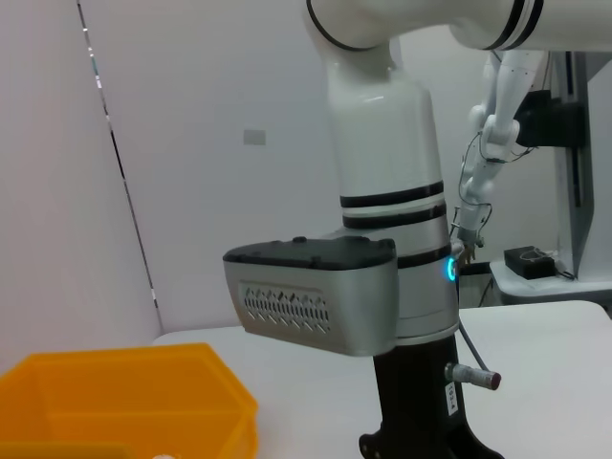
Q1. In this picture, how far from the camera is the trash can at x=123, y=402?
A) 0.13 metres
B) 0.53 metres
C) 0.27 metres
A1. B) 0.53 metres

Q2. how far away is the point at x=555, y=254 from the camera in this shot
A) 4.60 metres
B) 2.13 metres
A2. B) 2.13 metres

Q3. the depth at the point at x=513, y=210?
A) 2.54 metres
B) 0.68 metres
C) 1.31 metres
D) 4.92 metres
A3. A) 2.54 metres

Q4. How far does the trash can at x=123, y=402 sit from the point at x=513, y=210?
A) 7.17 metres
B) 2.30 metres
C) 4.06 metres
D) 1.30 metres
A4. B) 2.30 metres

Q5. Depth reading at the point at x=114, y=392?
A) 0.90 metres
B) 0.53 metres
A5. B) 0.53 metres

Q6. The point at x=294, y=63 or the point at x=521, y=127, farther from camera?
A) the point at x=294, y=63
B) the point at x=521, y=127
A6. B) the point at x=521, y=127

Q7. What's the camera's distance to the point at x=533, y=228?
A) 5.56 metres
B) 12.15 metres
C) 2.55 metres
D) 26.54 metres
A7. C) 2.55 metres

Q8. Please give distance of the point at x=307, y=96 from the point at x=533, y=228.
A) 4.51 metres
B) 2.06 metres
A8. B) 2.06 metres

